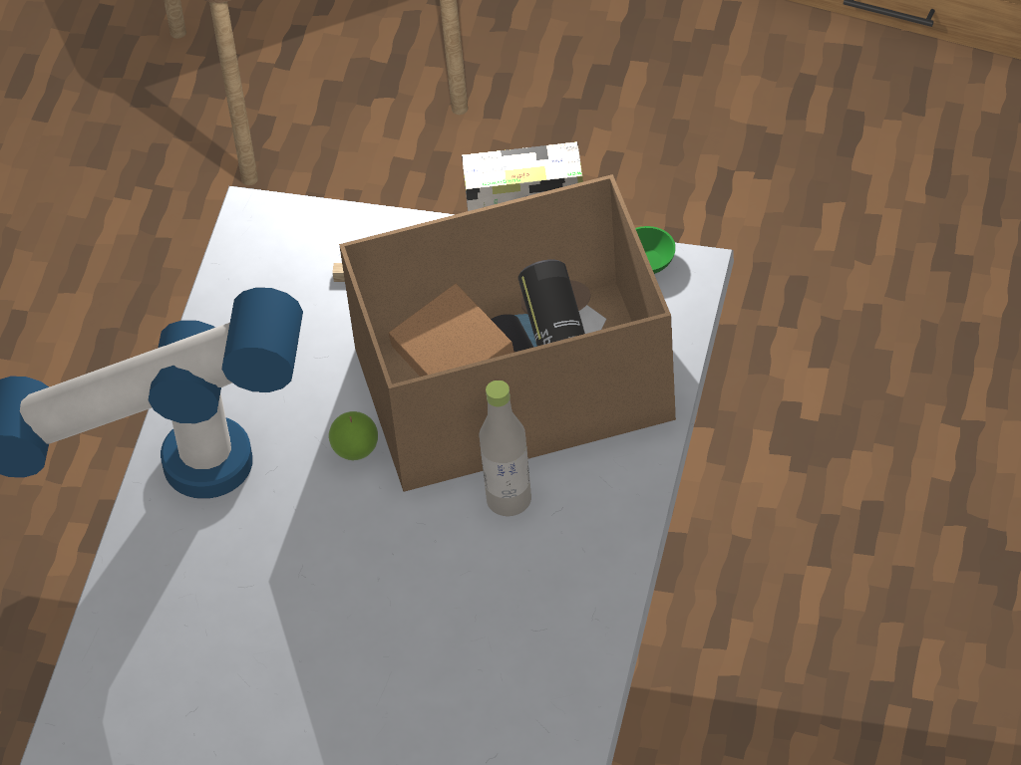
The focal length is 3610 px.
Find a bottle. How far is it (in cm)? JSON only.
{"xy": [504, 454], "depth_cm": 465.7}
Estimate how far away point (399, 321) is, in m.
4.930
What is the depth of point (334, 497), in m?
4.799
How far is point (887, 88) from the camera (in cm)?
610.0
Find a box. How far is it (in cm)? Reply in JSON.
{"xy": [449, 335], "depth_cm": 477.2}
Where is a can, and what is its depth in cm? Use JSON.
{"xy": [550, 302], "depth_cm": 476.4}
